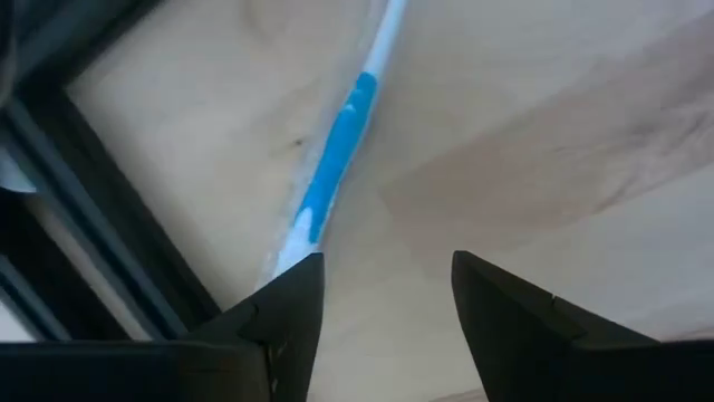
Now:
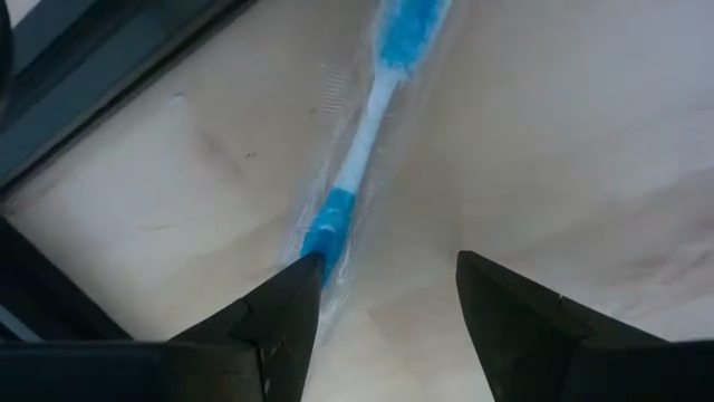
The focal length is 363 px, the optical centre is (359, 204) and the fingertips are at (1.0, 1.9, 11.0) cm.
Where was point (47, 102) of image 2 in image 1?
out of view
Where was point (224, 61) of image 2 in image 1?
out of view
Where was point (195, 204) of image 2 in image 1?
[238, 81]
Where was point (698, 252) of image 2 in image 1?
[695, 116]
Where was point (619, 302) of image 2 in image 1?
[618, 176]
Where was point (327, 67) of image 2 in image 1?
out of view
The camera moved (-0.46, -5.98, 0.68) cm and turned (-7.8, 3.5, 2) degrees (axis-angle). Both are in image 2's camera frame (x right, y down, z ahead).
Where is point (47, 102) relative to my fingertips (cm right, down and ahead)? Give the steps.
Match in image 1: out of view, so can't triangulate
Estimated depth ≈ 9.3 cm
Right of the camera = (x − centre x) × depth ÷ focal length = (47 − 359) × 9.3 ÷ 363 = -8.0 cm
Down from the camera = (y − centre y) × depth ÷ focal length = (102 − 204) × 9.3 ÷ 363 = -2.6 cm
Offset = (right, down, depth) − fingertips = (-8.0, -2.6, 9.3) − (1.0, 1.9, 11.0) = (-9.0, -4.5, -1.7) cm
Would closing now pinch that exact spot? no
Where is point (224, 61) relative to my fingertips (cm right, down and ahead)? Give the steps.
Match in image 1: out of view, so can't triangulate
Estimated depth ≈ 9.2 cm
Right of the camera = (x − centre x) × depth ÷ focal length = (224 − 359) × 9.2 ÷ 363 = -3.4 cm
Down from the camera = (y − centre y) × depth ÷ focal length = (61 − 204) × 9.2 ÷ 363 = -3.6 cm
Offset = (right, down, depth) − fingertips = (-3.4, -3.6, 9.2) − (1.0, 1.9, 11.0) = (-4.4, -5.5, -1.8) cm
Would closing now pinch that exact spot? no
